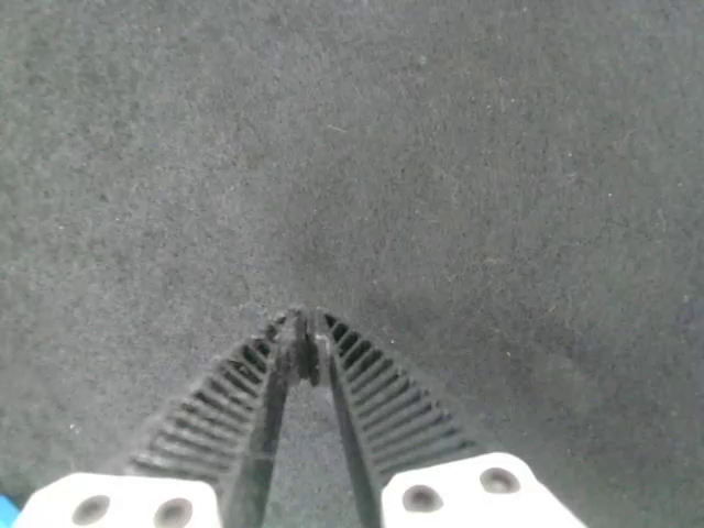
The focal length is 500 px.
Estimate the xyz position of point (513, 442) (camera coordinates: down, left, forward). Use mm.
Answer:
(54, -49, 145)

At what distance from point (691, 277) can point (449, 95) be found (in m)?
0.086

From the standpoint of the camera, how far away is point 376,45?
0.450 feet

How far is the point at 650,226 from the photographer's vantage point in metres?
0.141

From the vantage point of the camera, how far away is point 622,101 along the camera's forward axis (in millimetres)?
138

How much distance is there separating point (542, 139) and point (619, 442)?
0.297 feet

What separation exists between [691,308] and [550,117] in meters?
0.068

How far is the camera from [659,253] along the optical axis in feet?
0.465

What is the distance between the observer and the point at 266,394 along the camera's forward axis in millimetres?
98

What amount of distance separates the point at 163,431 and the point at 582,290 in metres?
0.115

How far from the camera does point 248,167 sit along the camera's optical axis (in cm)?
13.9

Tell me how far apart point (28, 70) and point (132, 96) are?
30 mm

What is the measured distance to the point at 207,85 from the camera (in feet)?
0.451

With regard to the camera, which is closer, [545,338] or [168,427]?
[168,427]

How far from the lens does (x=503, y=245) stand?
14.1 cm

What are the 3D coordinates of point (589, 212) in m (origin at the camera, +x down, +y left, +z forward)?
(-0.012, -0.068, 0.141)

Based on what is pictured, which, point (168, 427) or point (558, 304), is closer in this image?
point (168, 427)

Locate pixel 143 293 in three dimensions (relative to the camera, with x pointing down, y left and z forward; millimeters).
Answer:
(10, 57, 142)

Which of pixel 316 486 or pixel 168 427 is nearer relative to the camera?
pixel 168 427

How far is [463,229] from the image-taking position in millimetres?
141

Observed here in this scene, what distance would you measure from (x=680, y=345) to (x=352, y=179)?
0.105m
